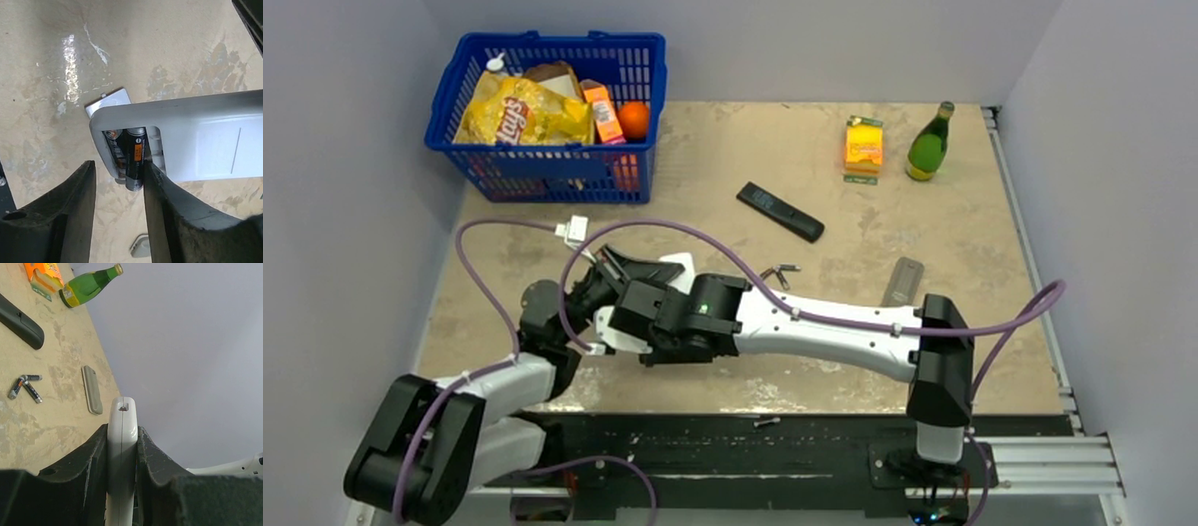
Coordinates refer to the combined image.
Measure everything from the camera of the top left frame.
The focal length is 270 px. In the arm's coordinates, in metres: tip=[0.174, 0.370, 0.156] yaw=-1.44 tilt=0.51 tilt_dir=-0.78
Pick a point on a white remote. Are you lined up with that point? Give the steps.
White remote: pixel (218, 146)
Spot straight below the gripper: (119, 164)
Offset right in the image ≈ 0.034 m
Offset up in the image ≈ 0.026 m
Image right, in the arm's axes = (cos(yaw), sin(yaw)) = (cos(-1.44), sin(-1.44)) = (0.130, -0.991)
Image up, in the arm's axes = (-sin(yaw), cos(yaw)) = (0.991, 0.130)
Move = offset right × image right + offset up × image up = 0.034 × (0.130, -0.991) + 0.026 × (0.991, 0.130) = (0.030, -0.030) m
Goal = tip + move = (0.174, 0.370) + (0.030, -0.030) = (0.204, 0.340) m
Distance to move = √(0.030² + (-0.030)²) = 0.042 m
Lined up (within 0.02 m)? 0.042 ≥ 0.02, so no
